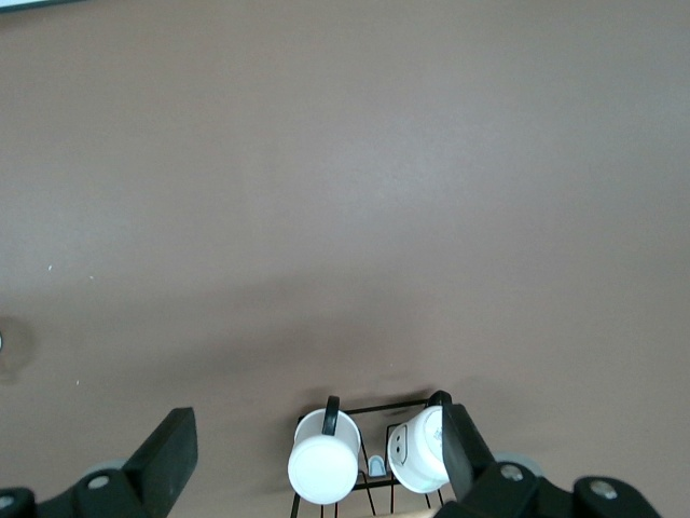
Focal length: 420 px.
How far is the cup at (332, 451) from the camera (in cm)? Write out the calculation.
Real span ≈ 7.9 cm
Endpoints: (295, 443), (357, 457)
Span in the image = √((357 - 295)² + (457 - 443)²) = 64 px
Depth = focal length · real span / span in the image = 420 · 7.9 / 64 = 51.8 cm
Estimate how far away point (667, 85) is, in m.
0.600
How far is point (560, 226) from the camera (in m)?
0.624
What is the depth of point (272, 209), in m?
0.624
